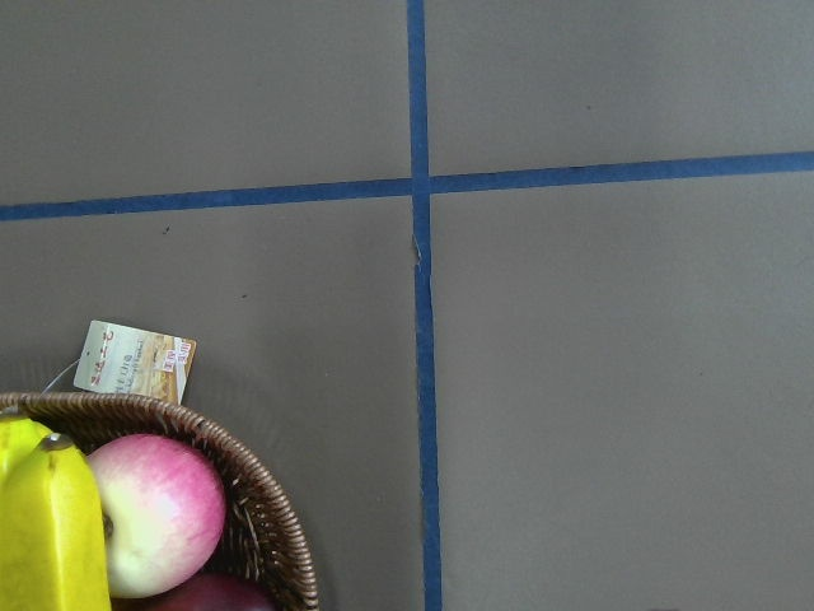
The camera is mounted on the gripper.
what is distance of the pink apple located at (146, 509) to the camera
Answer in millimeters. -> Close to 282 mm.
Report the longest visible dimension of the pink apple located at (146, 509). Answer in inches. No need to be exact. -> Around 3 in, longest side.
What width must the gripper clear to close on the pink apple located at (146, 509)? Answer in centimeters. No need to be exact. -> 6 cm, roughly.
